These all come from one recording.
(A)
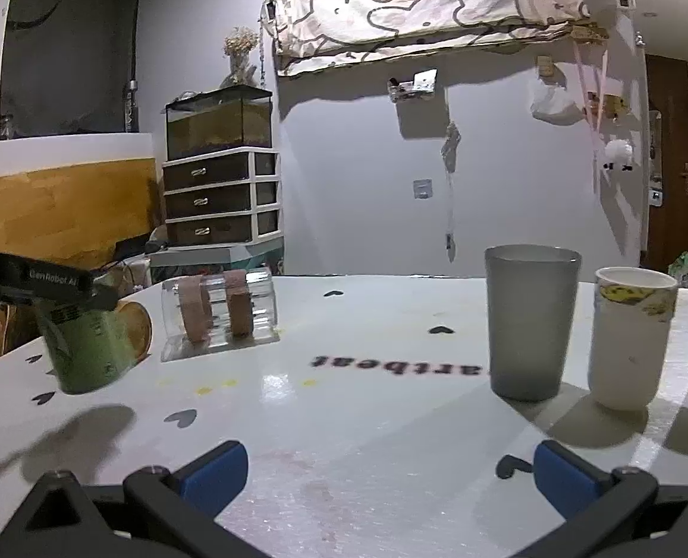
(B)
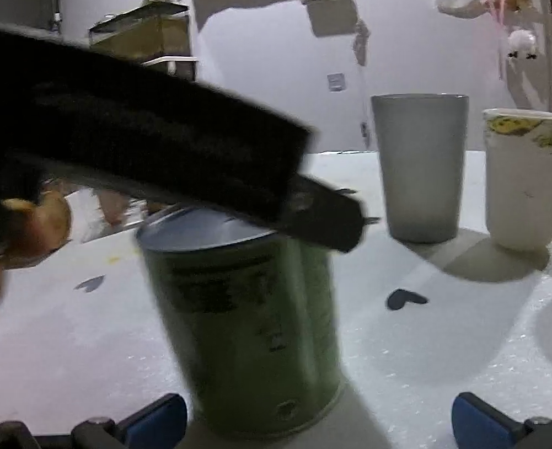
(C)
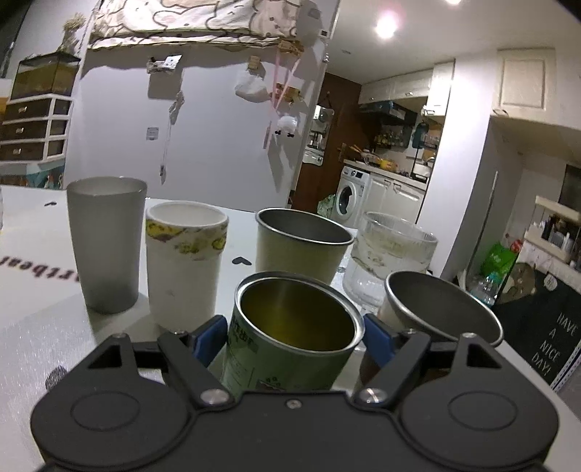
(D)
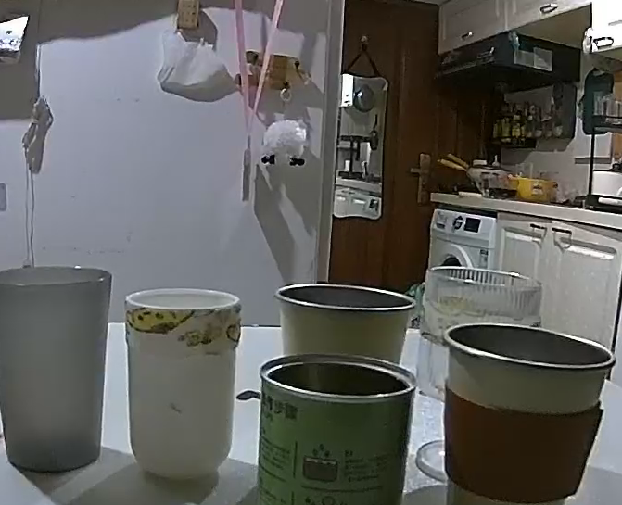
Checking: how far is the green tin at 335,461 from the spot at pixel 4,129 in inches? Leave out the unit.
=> 47.4
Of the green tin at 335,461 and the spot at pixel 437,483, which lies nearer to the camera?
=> green tin at 335,461
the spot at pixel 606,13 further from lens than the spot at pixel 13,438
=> yes
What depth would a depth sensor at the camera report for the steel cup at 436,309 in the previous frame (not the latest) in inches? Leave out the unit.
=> 6.7
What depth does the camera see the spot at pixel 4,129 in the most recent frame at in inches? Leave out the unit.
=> 49.8
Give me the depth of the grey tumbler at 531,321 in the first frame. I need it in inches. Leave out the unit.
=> 11.7
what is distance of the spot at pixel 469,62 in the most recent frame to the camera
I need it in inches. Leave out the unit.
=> 128.1
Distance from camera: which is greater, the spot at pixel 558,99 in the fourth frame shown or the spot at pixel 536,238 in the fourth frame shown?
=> spot at pixel 558,99 in the fourth frame shown
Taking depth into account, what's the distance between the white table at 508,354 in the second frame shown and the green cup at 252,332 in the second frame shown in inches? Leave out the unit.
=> 5.1
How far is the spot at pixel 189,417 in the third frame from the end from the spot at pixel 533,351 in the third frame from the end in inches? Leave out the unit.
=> 6.6
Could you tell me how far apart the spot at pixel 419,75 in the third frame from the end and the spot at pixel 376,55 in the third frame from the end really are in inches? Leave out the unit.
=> 5.6
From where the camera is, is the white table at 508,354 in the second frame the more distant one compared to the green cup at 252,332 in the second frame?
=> yes
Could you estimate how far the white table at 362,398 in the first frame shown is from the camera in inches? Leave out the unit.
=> 13.7
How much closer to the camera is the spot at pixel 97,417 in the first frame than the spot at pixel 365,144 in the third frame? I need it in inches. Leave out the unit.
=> 114.7
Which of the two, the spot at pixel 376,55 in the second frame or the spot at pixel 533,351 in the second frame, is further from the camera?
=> spot at pixel 376,55 in the second frame
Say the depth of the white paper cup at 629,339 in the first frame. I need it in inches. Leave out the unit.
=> 10.1
